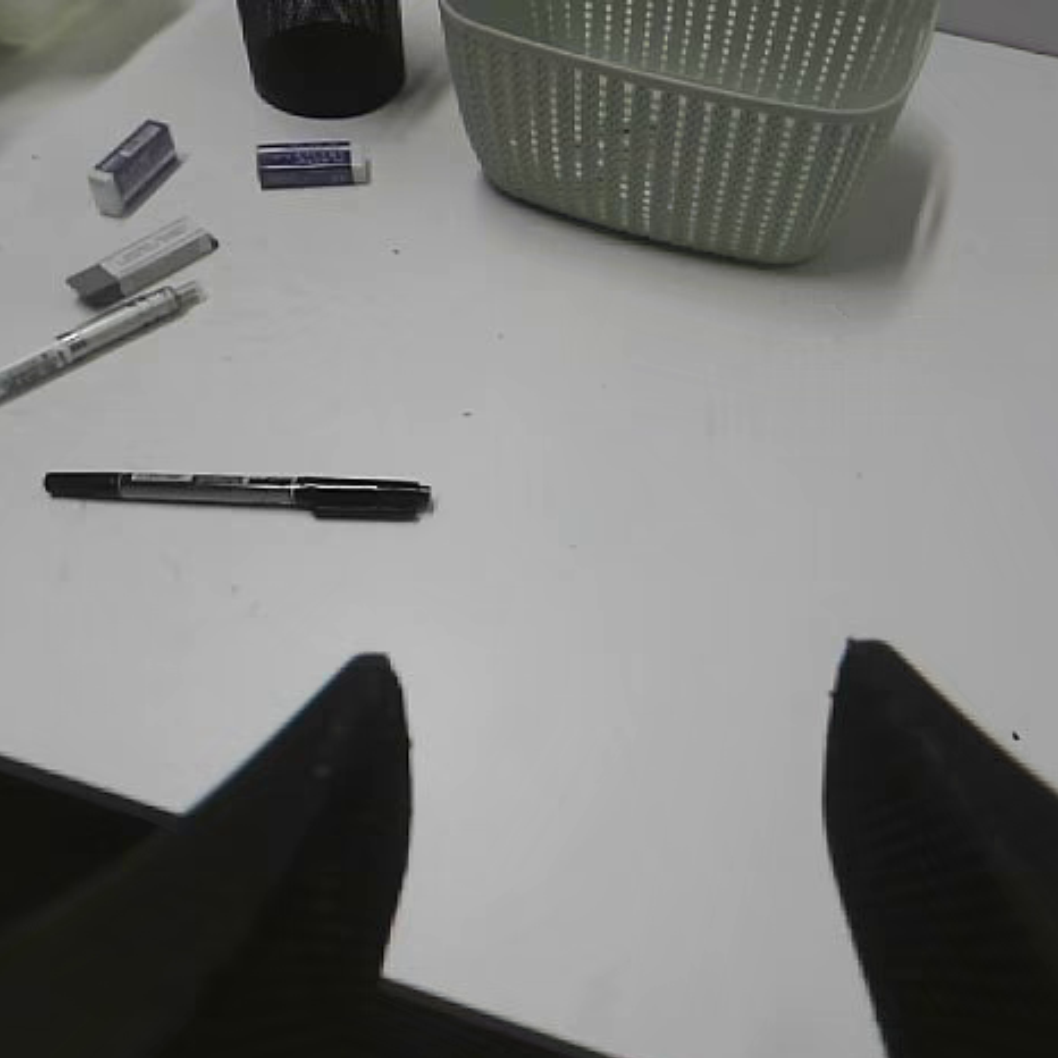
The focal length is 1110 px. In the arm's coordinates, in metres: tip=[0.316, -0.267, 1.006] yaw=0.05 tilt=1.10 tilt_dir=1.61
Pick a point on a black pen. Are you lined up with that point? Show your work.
Black pen: at (337, 498)
Where the gripper would land if it went straight down: below the image
Offset right in the image ≈ -0.095 m
Offset up in the image ≈ 0.203 m
Image right, in the arm's axes = (cos(yaw), sin(yaw)) = (cos(0.05), sin(0.05)) = (0.999, 0.050)
Image up, in the arm's axes = (-sin(yaw), cos(yaw)) = (-0.050, 0.999)
Move = offset right × image right + offset up × image up = -0.095 × (0.999, 0.050) + 0.203 × (-0.050, 0.999) = (-0.105, 0.198) m
New position = tip + move = (0.316, -0.267) + (-0.105, 0.198) = (0.211, -0.069) m
Length of the move = √((-0.105)² + 0.198²) = 0.224 m
Lined up (within 0.02 m)? 0.224 ≥ 0.02, so no
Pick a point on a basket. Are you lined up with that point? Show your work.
Basket: at (718, 126)
Where the gripper would land if it went straight down: below the image
Offset right in the image ≈ 0.047 m
Offset up in the image ≈ 0.343 m
Image right, in the arm's axes = (cos(yaw), sin(yaw)) = (cos(0.05), sin(0.05)) = (0.999, 0.050)
Image up, in the arm's axes = (-sin(yaw), cos(yaw)) = (-0.050, 0.999)
Move = offset right × image right + offset up × image up = 0.047 × (0.999, 0.050) + 0.343 × (-0.050, 0.999) = (0.030, 0.345) m
New position = tip + move = (0.316, -0.267) + (0.030, 0.345) = (0.346, 0.078) m
Length of the move = √(0.030² + 0.345²) = 0.346 m
Lined up (within 0.02 m)? 0.346 ≥ 0.02, so no
